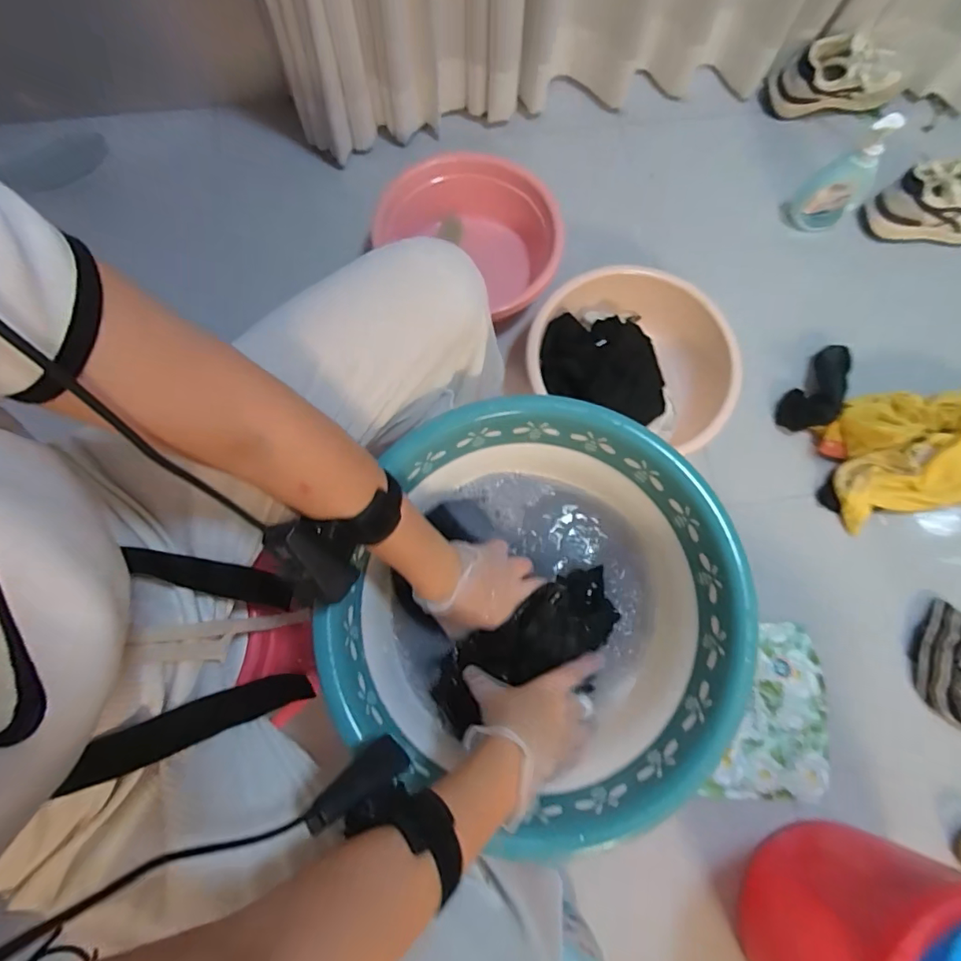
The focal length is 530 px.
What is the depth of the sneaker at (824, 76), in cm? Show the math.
Opposite edges: (763, 88), (902, 75)
Actual size across the view ≈ 27.3 cm
Size in the image = √((902 − 763)² + (88 − 75)²) = 140 px
Distance from the camera = focal length × actual size ÷ size in the image = 530 × 27.3 ÷ 140 = 103.3 cm
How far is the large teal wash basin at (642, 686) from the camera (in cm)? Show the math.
Opposite edges: (533, 394), (533, 860)
Actual size across the view ≈ 44.4 cm
Size in the image = 860 − 394 = 466 px
Distance from the camera = focal length × actual size ÷ size in the image = 530 × 44.4 ÷ 466 = 50.5 cm
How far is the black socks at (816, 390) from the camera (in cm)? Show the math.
Opposite edges: (847, 347), (784, 430)
Actual size across the view ≈ 17.9 cm
Size in the image = √((847 − 784)² + (430 − 347)²) = 104 px
Distance from the camera = focal length × actual size ÷ size in the image = 530 × 17.9 ÷ 104 = 91.2 cm
